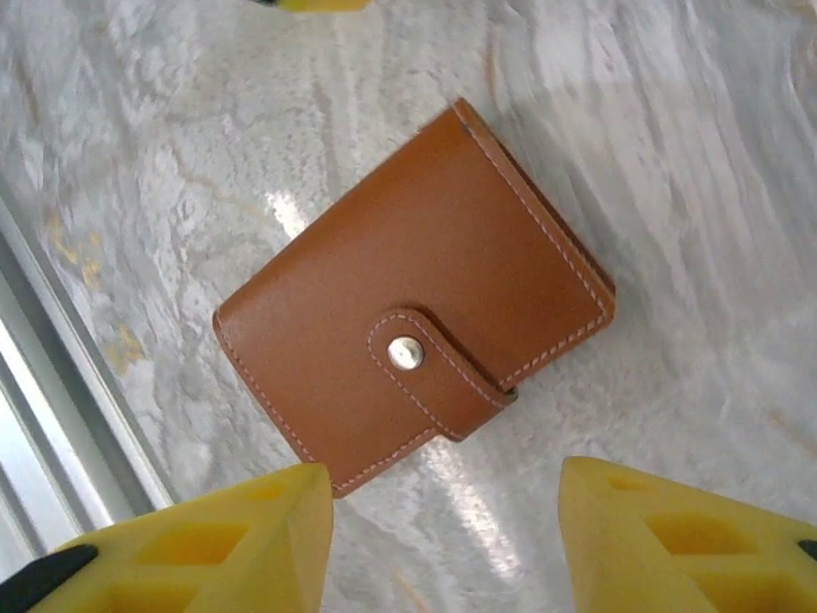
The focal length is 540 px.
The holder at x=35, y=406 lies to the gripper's left.
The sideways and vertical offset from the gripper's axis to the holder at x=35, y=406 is 16.7 centimetres to the left and 6.9 centimetres down.
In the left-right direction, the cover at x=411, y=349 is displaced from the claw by 0.8 centimetres to the left.
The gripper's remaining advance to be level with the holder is 10.9 centimetres.
